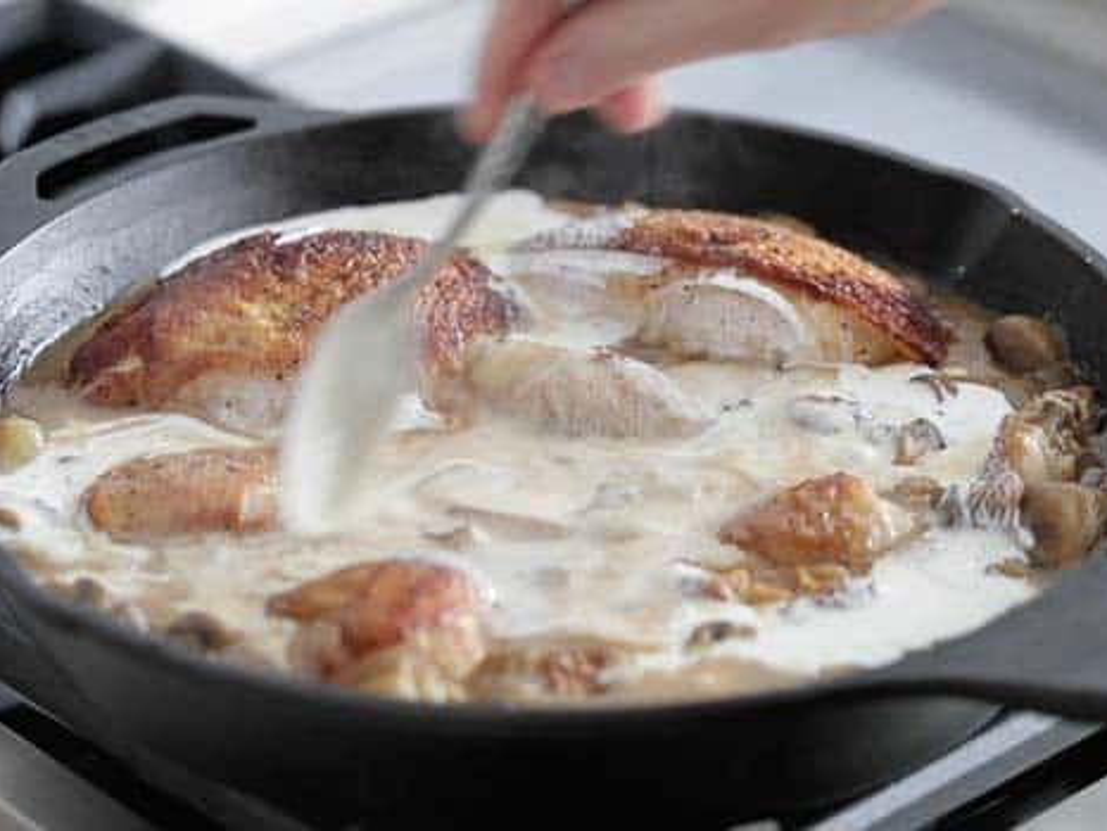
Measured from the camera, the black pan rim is 826 millimetres away.
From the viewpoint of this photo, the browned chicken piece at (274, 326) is 1032 millimetres away.
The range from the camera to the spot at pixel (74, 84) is 1258 millimetres.
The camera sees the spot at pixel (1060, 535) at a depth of 957 millimetres.
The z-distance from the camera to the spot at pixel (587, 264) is 1076 millimetres.
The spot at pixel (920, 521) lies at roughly 959 millimetres from the camera.
